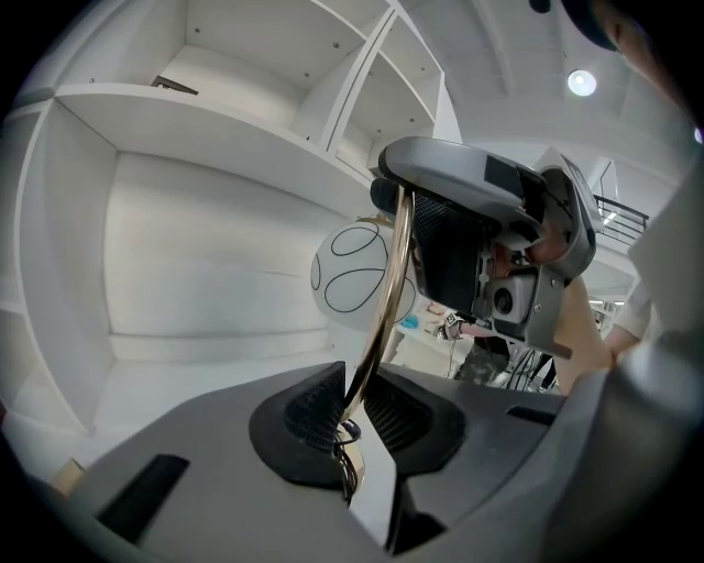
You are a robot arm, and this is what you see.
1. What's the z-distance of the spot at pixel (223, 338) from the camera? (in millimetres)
381mm.
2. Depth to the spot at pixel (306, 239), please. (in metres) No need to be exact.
0.48m.
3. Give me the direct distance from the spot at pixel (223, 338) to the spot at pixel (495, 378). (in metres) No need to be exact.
1.24m.
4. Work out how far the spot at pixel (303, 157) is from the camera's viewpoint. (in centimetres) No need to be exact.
21cm.
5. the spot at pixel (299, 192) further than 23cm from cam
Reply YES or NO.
YES.
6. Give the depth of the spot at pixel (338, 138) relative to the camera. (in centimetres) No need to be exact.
20cm.
